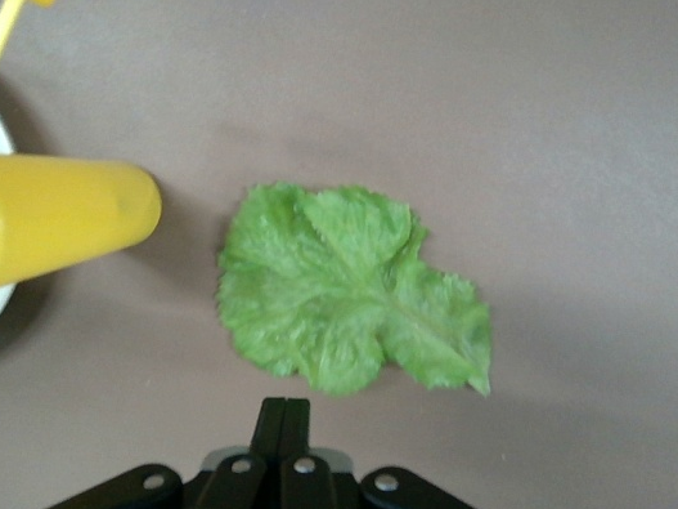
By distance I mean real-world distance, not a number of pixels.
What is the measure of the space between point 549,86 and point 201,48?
0.182 metres

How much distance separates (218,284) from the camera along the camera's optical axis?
27.0cm

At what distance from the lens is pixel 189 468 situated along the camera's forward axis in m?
0.288

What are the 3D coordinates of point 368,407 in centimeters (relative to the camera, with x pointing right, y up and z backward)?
(1.6, -8.7, -28.3)

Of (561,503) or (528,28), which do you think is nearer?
(528,28)

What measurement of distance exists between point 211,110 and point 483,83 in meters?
0.143

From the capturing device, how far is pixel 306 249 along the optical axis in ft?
0.819

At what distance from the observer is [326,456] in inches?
9.13

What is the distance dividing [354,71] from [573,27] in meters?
0.114

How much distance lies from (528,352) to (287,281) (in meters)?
0.139

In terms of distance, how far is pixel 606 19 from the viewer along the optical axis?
0.256 m

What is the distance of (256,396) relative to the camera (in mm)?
281

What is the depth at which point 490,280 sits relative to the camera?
0.274 metres

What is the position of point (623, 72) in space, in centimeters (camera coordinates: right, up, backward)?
(14.7, 9.4, -25.9)

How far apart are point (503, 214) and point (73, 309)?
243 millimetres

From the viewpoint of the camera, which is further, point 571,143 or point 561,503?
point 561,503

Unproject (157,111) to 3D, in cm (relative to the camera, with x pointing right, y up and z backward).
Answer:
(-9.6, 7.6, -25.9)

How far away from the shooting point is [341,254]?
0.824ft

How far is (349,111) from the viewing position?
26.0 centimetres

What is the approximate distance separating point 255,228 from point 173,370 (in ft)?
0.320
